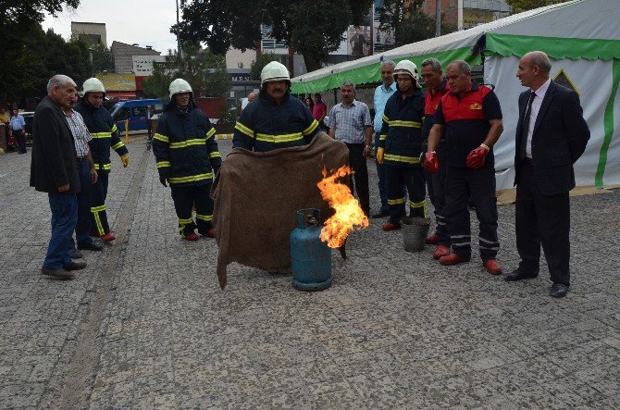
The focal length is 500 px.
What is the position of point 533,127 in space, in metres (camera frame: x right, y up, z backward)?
(1.97, 0.68, -4.39)

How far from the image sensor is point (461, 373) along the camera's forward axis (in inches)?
125

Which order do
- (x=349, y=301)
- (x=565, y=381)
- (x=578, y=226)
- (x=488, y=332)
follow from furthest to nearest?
1. (x=578, y=226)
2. (x=349, y=301)
3. (x=488, y=332)
4. (x=565, y=381)

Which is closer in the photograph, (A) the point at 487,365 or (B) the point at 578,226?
(A) the point at 487,365

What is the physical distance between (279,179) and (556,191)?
8.15ft

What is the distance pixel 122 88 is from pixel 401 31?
34.1 metres

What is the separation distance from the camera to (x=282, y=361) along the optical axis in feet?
11.1

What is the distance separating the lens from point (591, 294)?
434cm

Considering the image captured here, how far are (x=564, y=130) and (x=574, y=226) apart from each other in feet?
9.69

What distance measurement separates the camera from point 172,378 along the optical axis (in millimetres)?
3232

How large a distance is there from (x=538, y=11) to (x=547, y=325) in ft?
22.6

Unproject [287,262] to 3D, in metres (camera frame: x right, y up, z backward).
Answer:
(-0.23, -0.59, -5.10)

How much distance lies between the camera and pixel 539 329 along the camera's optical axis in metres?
3.73

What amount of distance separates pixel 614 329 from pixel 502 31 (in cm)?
573

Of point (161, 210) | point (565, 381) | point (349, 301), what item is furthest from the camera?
point (161, 210)

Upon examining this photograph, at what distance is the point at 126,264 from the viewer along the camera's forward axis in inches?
230

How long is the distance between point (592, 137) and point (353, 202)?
243 inches

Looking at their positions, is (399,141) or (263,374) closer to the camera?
(263,374)

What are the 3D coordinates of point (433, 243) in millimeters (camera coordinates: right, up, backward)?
(1539, -484, -6215)

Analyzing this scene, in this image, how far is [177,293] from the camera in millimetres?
4797

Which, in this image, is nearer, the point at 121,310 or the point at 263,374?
the point at 263,374

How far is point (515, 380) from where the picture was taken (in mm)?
3062

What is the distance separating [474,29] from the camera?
945 centimetres
